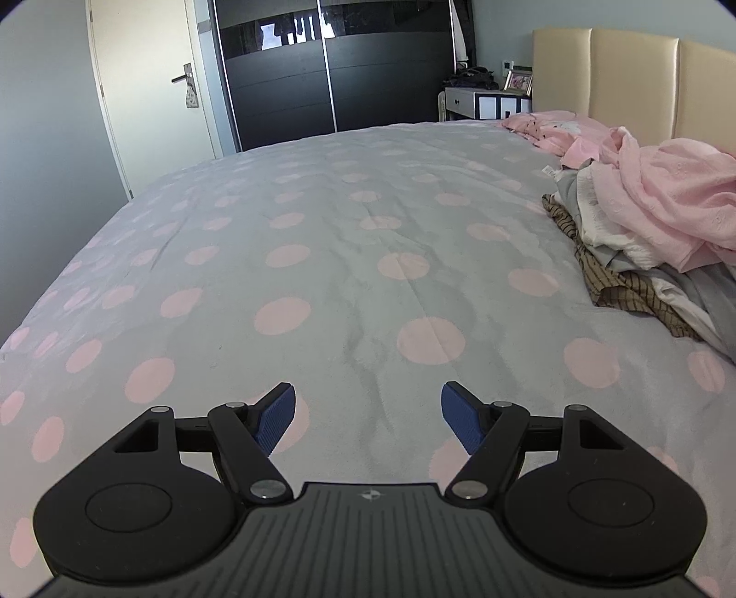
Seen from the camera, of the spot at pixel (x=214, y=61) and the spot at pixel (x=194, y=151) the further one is the spot at pixel (x=194, y=151).
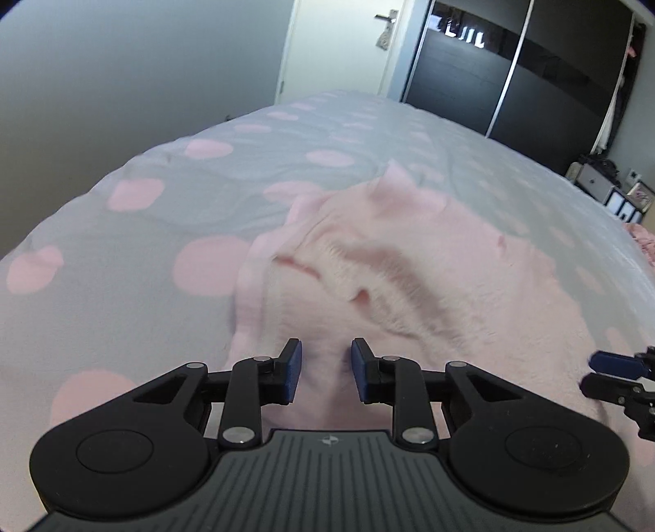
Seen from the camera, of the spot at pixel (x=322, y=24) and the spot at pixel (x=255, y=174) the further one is the spot at pixel (x=322, y=24).
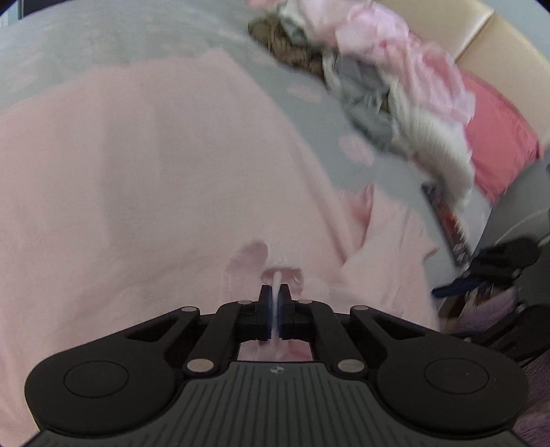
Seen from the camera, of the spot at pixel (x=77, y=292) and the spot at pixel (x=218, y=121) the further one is the spot at pixel (x=218, y=121).
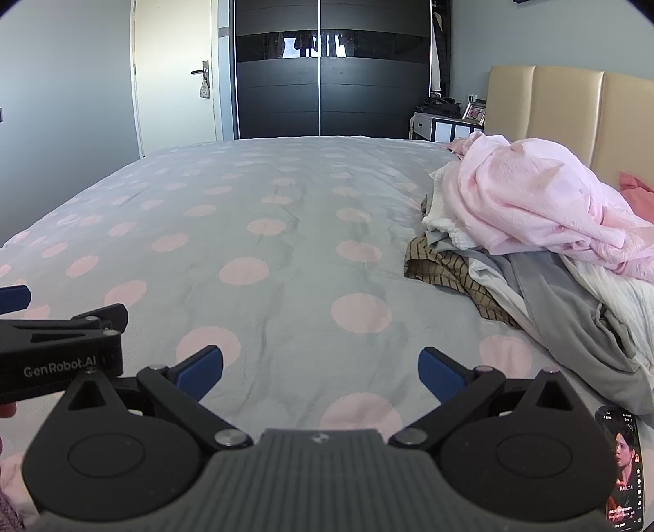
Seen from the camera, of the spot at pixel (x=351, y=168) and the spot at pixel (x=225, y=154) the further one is the spot at pixel (x=225, y=154).
